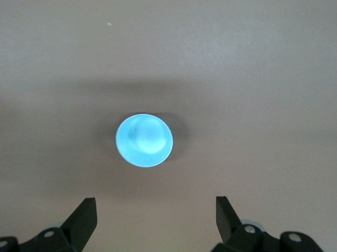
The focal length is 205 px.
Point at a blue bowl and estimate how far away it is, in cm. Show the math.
Location: (143, 139)
Endpoints: (115, 140), (173, 140)
Apparent span = 173 - 115 = 58 px
True span ~ 12.5 cm
Distance from the camera = focal length * true span / apparent span = 205 * 12.5 / 58 = 44.2 cm
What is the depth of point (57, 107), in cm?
47.1
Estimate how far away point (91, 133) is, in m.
0.486
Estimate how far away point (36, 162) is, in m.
0.516
